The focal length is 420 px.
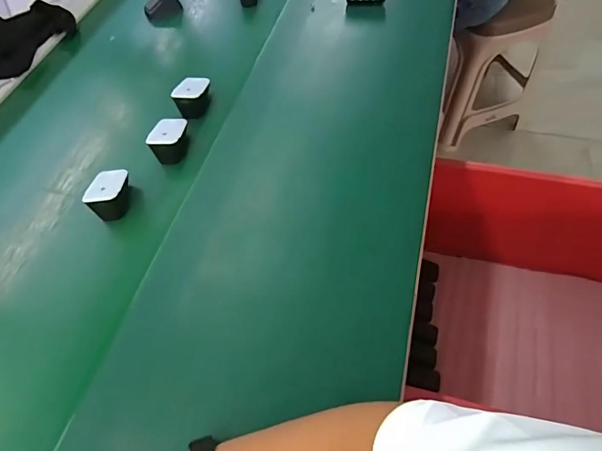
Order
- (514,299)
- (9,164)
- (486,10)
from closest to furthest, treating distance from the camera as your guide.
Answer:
(9,164), (514,299), (486,10)

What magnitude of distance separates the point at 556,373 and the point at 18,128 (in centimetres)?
103.8

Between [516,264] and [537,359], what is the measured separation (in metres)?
0.183

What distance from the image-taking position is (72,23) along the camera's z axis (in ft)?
2.510

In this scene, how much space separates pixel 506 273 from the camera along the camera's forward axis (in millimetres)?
940

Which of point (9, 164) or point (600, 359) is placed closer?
point (9, 164)

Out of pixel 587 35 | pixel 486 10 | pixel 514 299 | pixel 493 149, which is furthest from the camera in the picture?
pixel 587 35

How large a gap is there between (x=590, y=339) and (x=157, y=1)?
1.056m

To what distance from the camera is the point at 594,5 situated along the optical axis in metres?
1.975

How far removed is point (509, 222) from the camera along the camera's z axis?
0.830 meters

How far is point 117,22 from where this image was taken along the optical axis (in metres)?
0.763

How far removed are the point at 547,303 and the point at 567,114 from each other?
3.522 feet

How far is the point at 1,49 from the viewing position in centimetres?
70.2

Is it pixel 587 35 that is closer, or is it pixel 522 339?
pixel 522 339

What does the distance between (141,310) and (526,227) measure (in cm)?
69.6

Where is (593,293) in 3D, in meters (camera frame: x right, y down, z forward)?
(0.590, 0.135, 0.905)

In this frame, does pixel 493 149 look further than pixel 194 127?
Yes

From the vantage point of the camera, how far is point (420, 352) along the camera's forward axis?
2.894ft

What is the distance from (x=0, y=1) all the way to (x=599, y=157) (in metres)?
1.666

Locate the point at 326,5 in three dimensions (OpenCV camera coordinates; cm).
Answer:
(4.5, -40.3, 74.6)

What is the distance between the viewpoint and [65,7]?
2.572 ft

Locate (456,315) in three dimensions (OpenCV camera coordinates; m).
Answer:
(0.329, 0.189, 0.935)

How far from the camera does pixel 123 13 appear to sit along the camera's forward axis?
78.0 cm
